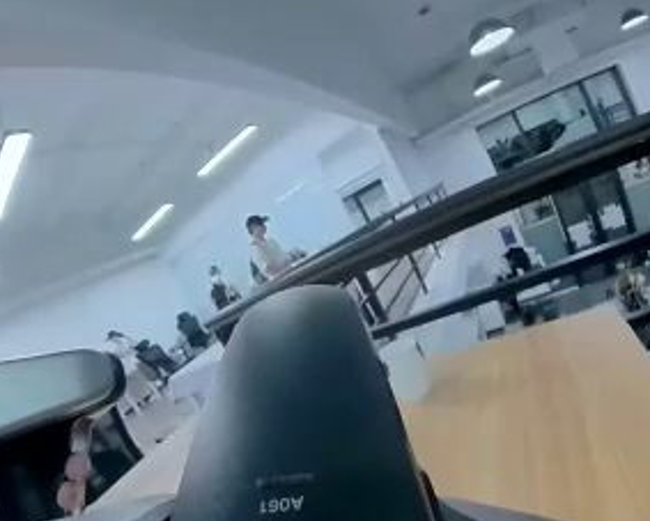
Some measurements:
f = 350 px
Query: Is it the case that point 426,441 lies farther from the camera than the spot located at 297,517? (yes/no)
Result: yes
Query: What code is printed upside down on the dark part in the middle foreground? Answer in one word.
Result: A061
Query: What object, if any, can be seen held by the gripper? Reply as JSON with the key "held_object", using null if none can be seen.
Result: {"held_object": null}
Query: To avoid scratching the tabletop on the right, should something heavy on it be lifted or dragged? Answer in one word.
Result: Lifted
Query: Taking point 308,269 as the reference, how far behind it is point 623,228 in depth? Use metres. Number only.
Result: 4.408
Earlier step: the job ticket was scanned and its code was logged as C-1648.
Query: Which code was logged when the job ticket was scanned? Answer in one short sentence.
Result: The logged job ticket code was C-1648.
